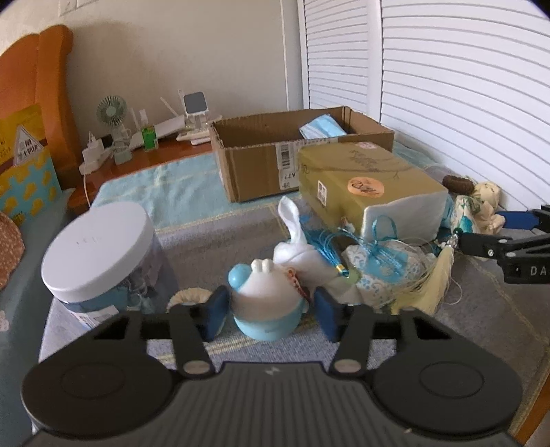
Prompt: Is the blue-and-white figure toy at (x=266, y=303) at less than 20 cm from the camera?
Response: Yes

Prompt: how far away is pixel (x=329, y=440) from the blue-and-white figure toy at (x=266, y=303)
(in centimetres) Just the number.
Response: 9.9

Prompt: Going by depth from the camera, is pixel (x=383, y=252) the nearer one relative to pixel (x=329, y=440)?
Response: No

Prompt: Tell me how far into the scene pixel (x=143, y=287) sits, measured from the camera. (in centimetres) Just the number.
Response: 15.8

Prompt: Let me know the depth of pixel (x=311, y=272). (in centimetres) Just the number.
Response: 16.3

